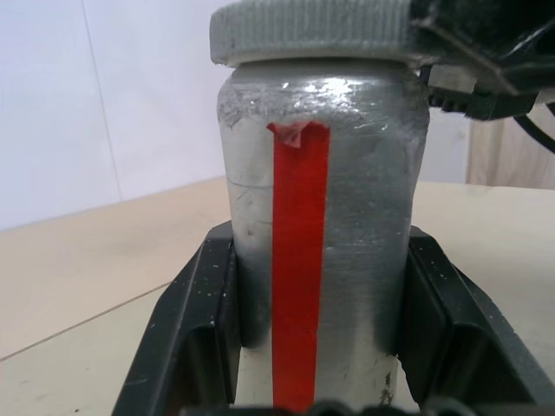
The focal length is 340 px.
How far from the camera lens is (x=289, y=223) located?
0.062 metres

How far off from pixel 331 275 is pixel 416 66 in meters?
0.041

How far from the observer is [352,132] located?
0.057 meters

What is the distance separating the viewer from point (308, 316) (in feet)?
0.221

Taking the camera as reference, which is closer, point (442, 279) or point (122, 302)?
point (442, 279)

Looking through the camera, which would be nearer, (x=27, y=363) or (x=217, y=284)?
(x=217, y=284)

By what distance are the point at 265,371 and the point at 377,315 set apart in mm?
28

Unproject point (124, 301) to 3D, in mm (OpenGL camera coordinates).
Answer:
(-133, -80, -292)

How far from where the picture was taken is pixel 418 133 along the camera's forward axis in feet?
0.203

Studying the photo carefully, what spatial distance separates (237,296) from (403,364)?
0.039 meters

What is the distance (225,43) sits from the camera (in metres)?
0.061

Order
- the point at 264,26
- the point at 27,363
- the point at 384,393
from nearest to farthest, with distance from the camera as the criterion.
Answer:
the point at 264,26 → the point at 384,393 → the point at 27,363

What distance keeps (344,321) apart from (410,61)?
1.97 inches

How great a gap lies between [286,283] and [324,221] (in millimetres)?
15

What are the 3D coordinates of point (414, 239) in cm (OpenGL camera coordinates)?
(3.1, -0.7, -7.6)

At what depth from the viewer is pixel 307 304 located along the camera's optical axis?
0.066m

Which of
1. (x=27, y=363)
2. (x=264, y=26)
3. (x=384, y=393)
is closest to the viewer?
(x=264, y=26)

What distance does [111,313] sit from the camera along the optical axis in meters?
0.274

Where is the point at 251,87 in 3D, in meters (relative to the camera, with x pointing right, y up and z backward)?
(-0.005, 0.022, -0.061)

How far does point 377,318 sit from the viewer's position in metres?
0.069

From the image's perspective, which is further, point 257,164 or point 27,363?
point 27,363

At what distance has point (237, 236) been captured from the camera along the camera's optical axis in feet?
0.234
